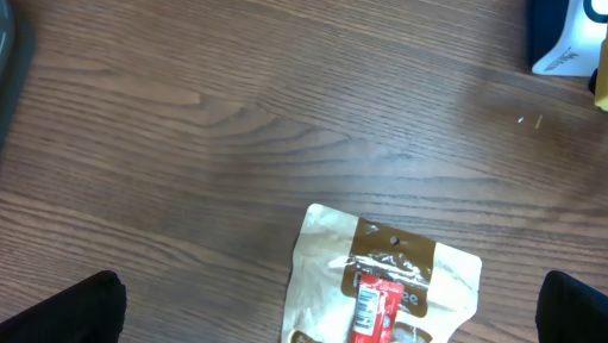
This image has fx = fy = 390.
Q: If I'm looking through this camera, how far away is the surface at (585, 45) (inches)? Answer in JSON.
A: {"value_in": 10.5}
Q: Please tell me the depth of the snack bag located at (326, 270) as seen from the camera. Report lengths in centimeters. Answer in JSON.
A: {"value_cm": 31.3}
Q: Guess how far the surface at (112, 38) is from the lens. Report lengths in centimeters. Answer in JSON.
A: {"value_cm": 33.9}
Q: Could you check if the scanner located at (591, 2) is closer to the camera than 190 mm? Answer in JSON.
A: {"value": false}
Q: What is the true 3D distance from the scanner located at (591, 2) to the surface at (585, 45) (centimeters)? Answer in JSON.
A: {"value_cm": 3.0}
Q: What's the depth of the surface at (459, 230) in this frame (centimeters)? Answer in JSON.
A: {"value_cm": 32.6}
